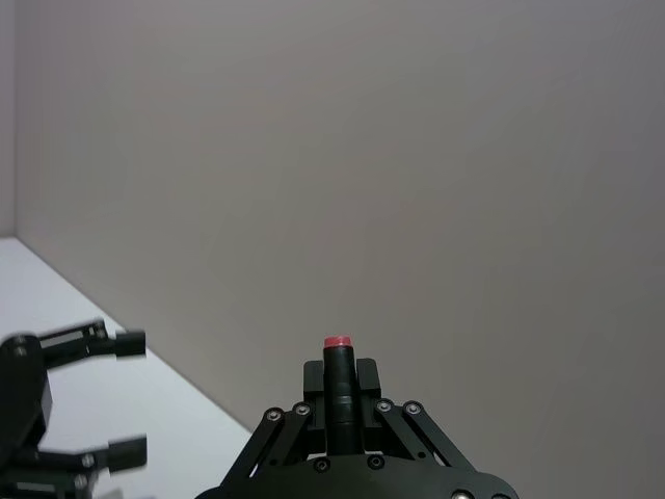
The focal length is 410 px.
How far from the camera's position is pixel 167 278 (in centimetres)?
51.0

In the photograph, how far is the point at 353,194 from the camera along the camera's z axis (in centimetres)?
34.0

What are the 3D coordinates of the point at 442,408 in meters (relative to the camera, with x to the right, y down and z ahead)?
(0.088, 0.123, 0.317)

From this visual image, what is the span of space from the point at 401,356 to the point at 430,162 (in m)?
0.154

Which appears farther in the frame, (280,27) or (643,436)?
(280,27)

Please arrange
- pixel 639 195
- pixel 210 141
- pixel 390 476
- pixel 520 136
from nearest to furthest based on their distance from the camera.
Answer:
pixel 390 476, pixel 639 195, pixel 520 136, pixel 210 141

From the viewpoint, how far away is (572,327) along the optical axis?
25.8cm

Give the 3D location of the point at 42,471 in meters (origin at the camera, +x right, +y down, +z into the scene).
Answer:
(-0.132, 0.102, 0.187)

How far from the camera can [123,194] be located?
21.59 inches

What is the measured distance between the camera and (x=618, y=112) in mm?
232

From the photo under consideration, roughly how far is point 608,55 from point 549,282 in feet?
0.448

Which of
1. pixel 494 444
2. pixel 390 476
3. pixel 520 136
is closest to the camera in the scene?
pixel 390 476

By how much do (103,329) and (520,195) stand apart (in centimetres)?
28.9

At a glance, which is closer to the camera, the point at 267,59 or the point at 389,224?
the point at 389,224

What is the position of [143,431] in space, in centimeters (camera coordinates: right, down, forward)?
(-18.7, 18.4, 41.1)

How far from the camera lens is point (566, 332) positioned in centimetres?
26.0

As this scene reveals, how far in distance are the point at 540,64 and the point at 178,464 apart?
44.1 cm

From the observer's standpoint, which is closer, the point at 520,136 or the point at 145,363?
the point at 520,136

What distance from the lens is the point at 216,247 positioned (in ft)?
1.474

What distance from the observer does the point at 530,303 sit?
271 millimetres

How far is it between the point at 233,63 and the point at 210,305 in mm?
258

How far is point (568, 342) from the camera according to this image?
0.854 ft

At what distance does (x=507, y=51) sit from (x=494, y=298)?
163 millimetres
